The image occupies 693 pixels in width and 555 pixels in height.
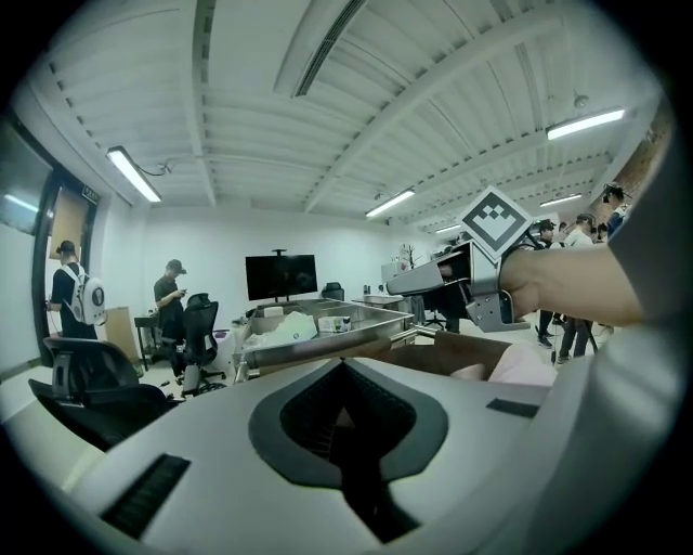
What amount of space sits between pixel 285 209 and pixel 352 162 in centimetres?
181.8

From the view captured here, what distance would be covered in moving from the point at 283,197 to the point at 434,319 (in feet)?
13.152

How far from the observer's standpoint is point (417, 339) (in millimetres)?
399

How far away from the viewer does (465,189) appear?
287.9 cm

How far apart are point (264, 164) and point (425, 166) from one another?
250.7 centimetres

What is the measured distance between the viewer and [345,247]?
3.850 metres

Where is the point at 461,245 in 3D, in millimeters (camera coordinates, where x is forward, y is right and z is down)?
(162, 136, -34)

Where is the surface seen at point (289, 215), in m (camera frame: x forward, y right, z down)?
(3.198, -1.116, -1.255)

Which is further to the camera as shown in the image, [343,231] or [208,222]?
[343,231]

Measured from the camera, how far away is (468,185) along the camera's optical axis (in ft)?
9.005

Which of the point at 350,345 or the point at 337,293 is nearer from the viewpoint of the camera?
the point at 350,345

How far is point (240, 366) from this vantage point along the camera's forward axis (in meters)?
0.232

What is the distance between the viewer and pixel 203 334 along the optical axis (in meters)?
1.339

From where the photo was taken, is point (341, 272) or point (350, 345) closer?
point (350, 345)

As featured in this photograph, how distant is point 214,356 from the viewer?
1.458 m

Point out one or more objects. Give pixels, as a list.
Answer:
- pink garment (526,365)

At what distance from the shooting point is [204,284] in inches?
90.68

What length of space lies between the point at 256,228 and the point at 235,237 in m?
0.426
